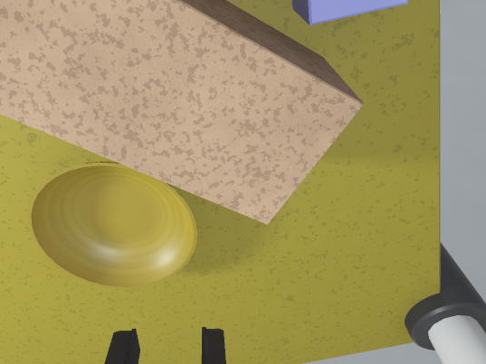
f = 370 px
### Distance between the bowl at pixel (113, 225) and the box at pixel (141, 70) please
about 0.203 meters

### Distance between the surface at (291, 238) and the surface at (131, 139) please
about 0.219 meters

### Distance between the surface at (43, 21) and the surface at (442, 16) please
about 1.213 meters

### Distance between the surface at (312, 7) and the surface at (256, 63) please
about 0.052 meters

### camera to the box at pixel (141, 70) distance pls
about 0.184 meters

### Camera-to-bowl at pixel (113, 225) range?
about 0.346 meters

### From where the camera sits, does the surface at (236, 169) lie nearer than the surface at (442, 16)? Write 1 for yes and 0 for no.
1

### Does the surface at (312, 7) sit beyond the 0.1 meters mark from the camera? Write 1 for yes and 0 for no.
1

